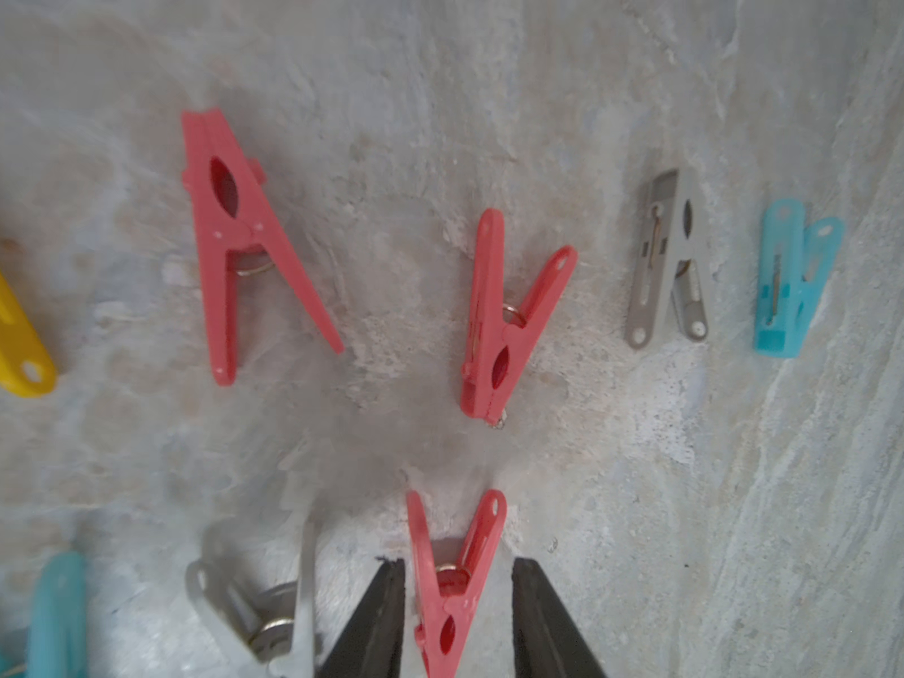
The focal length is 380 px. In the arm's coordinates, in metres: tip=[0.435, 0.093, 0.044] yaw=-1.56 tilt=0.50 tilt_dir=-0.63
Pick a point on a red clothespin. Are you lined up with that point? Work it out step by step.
Red clothespin: pixel (239, 227)
Spot straight below the gripper: (433, 523)
Gap right in the picture ≈ -0.049 m
Gap up in the picture ≈ 0.079 m
Picture right, in the arm's axes = (cos(yaw), sin(yaw)) = (cos(-1.56), sin(-1.56)) = (0.011, -1.000)
Picture up, in the arm's axes = (-sin(yaw), cos(yaw)) = (1.000, 0.011)
Move = gap right · picture right + gap up · picture up = -0.049 · (0.011, -1.000) + 0.079 · (1.000, 0.011) = (0.078, 0.050) m
New position = tip + move = (0.435, 0.093) + (0.078, 0.050) = (0.513, 0.143) m
Distance to move = √(0.078² + 0.050²) = 0.093 m
Lined up (within 0.02 m)? 0.093 ≥ 0.02, so no
